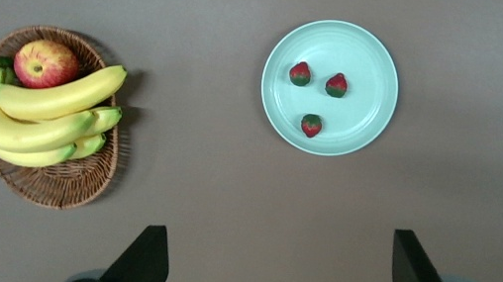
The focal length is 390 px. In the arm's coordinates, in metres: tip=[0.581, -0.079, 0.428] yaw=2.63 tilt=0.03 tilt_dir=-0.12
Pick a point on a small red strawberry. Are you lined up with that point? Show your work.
Small red strawberry: pixel (312, 122)
Where the gripper would land: (306, 121)
Gap right in the image ≈ 0.009 m
Gap up in the image ≈ -0.002 m
Image right, in the arm's axes = (cos(yaw), sin(yaw)) = (cos(2.63), sin(2.63)) = (-0.872, 0.490)
Image up, in the arm's axes = (-sin(yaw), cos(yaw)) = (-0.490, -0.872)
Move = gap right · image right + gap up · image up = 0.009 · (-0.872, 0.490) + (-0.002) · (-0.490, -0.872) = (-0.007, 0.006) m
Goal = tip + move = (0.581, -0.079) + (-0.007, 0.006) = (0.574, -0.073) m
Length of the move = √((-0.007)² + 0.006²) = 0.009 m
Lined up (within 0.02 m)? 0.009 < 0.02, so yes
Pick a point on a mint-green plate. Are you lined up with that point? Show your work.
Mint-green plate: pixel (334, 47)
Where the gripper would land: (306, 121)
Gap right in the image ≈ 0.044 m
Gap up in the image ≈ 0.108 m
Image right, in the arm's axes = (cos(yaw), sin(yaw)) = (cos(2.63), sin(2.63)) = (-0.872, 0.490)
Image up, in the arm's axes = (-sin(yaw), cos(yaw)) = (-0.490, -0.872)
Move = gap right · image right + gap up · image up = 0.044 · (-0.872, 0.490) + 0.108 · (-0.490, -0.872) = (-0.091, -0.073) m
Goal = tip + move = (0.581, -0.079) + (-0.091, -0.073) = (0.490, -0.152) m
Length of the move = √((-0.091)² + (-0.073)²) = 0.117 m
Lined up (within 0.02 m)? 0.117 ≥ 0.02, so no
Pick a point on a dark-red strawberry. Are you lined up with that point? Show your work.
Dark-red strawberry: pixel (298, 72)
Where the gripper would land: (306, 121)
Gap right in the image ≈ -0.009 m
Gap up in the image ≈ 0.072 m
Image right, in the arm's axes = (cos(yaw), sin(yaw)) = (cos(2.63), sin(2.63)) = (-0.872, 0.490)
Image up, in the arm's axes = (-sin(yaw), cos(yaw)) = (-0.490, -0.872)
Move = gap right · image right + gap up · image up = -0.009 · (-0.872, 0.490) + 0.072 · (-0.490, -0.872) = (-0.027, -0.067) m
Goal = tip + move = (0.581, -0.079) + (-0.027, -0.067) = (0.554, -0.146) m
Length of the move = √((-0.027)² + (-0.067)²) = 0.072 m
Lined up (within 0.02 m)? 0.072 ≥ 0.02, so no
